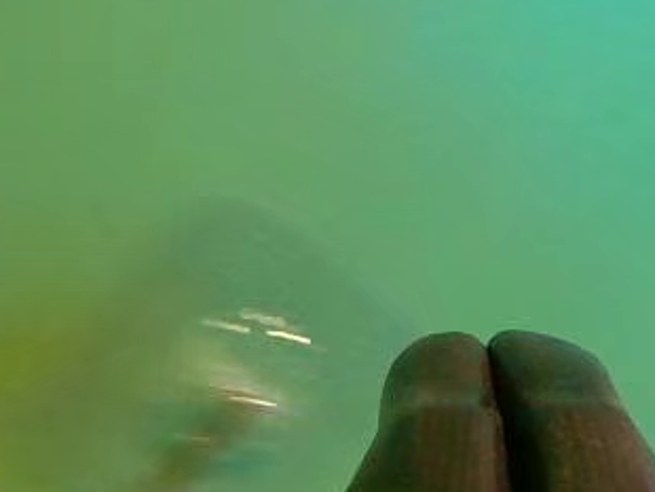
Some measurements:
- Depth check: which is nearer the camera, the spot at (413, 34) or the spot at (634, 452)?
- the spot at (634, 452)
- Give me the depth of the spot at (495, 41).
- about 166 mm
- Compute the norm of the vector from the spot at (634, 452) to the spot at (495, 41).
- about 113 mm
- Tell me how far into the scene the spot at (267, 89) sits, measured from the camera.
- about 150 mm
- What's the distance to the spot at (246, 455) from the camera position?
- about 169 mm
